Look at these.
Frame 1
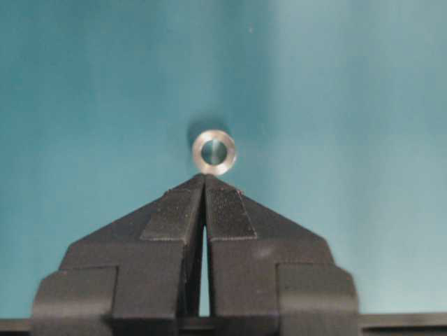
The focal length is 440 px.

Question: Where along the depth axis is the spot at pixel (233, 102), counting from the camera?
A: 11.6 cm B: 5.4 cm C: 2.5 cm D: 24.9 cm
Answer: D

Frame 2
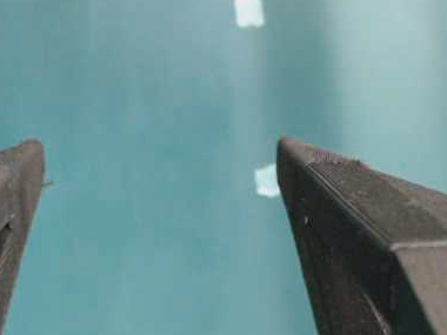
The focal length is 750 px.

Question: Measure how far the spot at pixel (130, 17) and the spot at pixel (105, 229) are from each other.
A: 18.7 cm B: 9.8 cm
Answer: B

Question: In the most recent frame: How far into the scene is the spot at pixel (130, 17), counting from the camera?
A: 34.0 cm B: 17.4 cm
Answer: A

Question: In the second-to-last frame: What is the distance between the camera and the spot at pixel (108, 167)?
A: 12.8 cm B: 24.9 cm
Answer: B

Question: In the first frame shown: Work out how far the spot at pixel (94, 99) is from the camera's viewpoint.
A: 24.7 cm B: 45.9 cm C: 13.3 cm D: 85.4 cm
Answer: A

